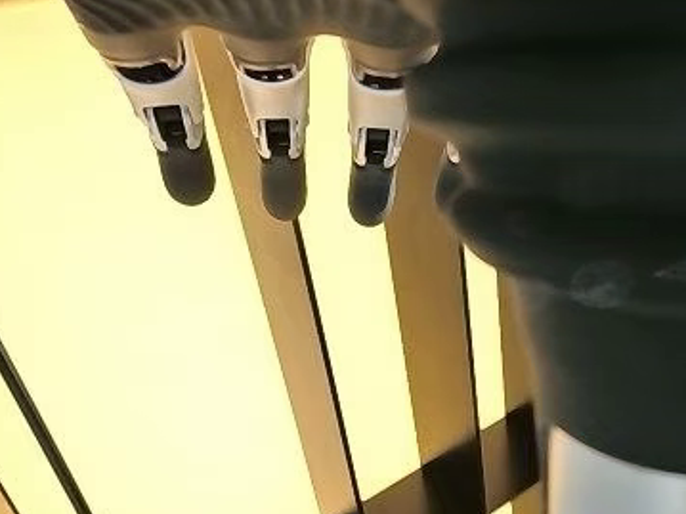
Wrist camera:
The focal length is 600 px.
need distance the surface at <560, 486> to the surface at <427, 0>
~6.5 cm

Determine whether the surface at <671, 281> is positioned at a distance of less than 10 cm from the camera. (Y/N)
Y

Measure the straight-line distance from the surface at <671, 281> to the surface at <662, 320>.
~0.5 cm

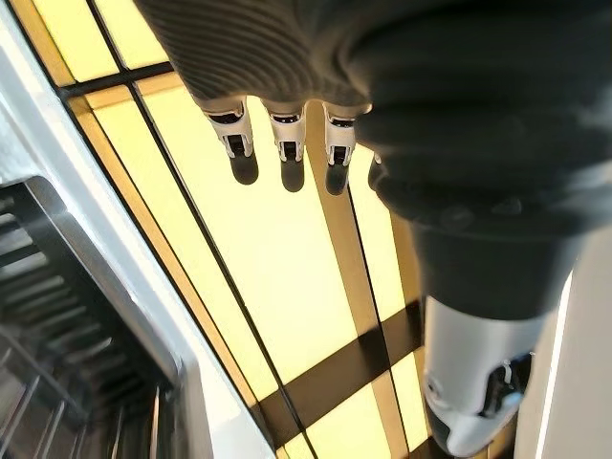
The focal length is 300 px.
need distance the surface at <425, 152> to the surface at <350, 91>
~3.0 cm

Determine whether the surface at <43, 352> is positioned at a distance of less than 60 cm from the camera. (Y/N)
Y

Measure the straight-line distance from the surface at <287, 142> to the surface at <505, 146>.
~12.0 cm

